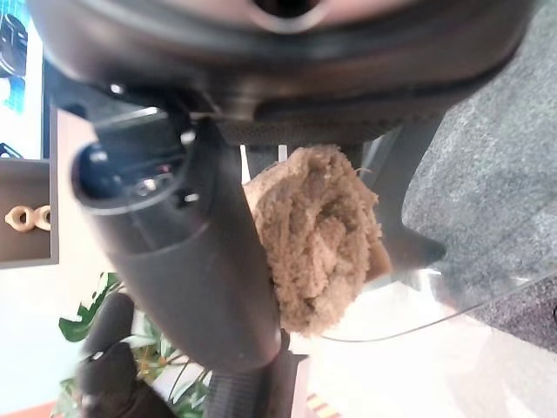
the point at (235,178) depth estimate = 6.6 cm
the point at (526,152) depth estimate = 46.2 cm
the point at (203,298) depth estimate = 6.8 cm
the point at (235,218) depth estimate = 6.5 cm
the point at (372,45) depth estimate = 4.2 cm
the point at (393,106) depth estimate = 5.4 cm
